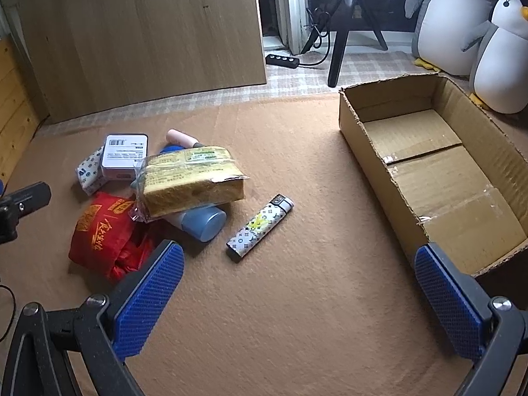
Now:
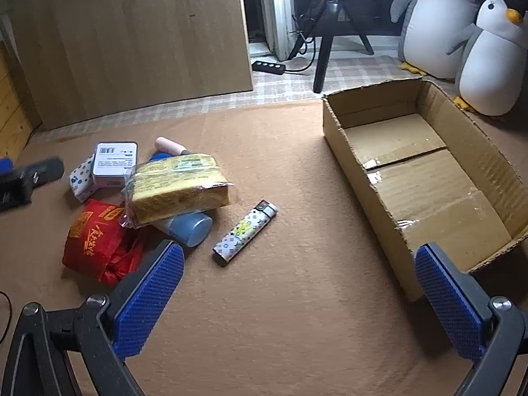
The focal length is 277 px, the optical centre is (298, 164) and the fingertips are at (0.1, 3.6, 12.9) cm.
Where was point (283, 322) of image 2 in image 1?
[300, 319]
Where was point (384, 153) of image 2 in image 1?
[401, 148]
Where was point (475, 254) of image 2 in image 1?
[491, 252]
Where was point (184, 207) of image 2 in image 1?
[197, 200]
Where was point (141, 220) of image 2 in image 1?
[152, 214]
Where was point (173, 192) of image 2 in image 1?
[186, 185]
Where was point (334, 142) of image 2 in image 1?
[352, 136]
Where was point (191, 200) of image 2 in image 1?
[205, 193]
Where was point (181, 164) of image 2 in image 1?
[194, 156]
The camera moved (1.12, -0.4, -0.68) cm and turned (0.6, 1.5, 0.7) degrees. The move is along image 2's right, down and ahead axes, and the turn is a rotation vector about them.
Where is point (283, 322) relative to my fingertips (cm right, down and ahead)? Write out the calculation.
Same point in image 1: (300, 319)
Lens distortion: too large to triangulate
Estimated depth ≈ 22.9 cm
Right of the camera ≈ -1.3 cm
Down from the camera ≈ 14.8 cm
From the fingertips = (right, down, depth) − fingertips = (-1.3, 14.8, 22.9) − (0.1, 3.6, 12.9) = (-1.4, 11.2, 10.0) cm
Between the fingers? no
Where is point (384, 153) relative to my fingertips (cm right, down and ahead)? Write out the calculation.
Same point in image 1: (401, 148)
Lens distortion: small
Corrected for the turn = (401, 148) rotated by (-0.6, -1.5, -0.7) degrees = (393, 150)
Disparity in x = 393 − 384 = 9 px, too small to triangulate
Estimated depth ≈ 34.8 cm
Right of the camera ≈ 11.3 cm
Down from the camera ≈ -1.4 cm
From the fingertips = (right, down, depth) − fingertips = (11.3, -1.4, 34.8) − (0.1, 3.6, 12.9) = (11.2, -5.0, 21.9) cm
Between the fingers? no
